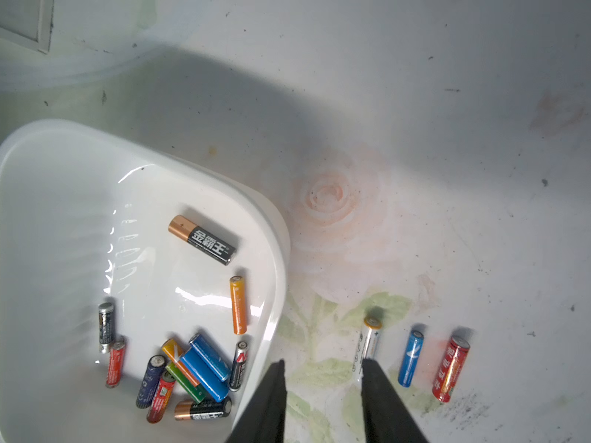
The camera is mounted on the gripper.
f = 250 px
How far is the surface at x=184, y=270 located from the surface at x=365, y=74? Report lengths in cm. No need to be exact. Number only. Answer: 19
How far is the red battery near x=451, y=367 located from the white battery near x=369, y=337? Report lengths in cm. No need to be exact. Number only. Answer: 7
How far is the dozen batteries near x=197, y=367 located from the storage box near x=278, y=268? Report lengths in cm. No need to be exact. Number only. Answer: 15
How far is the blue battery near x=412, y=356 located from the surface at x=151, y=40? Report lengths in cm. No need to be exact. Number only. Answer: 29
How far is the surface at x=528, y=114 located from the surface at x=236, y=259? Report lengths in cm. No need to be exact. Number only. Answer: 22
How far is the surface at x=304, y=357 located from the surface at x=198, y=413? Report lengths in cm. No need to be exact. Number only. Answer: 11
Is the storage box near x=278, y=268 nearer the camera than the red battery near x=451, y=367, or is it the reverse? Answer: storage box
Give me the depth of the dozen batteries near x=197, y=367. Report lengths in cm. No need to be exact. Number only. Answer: 21
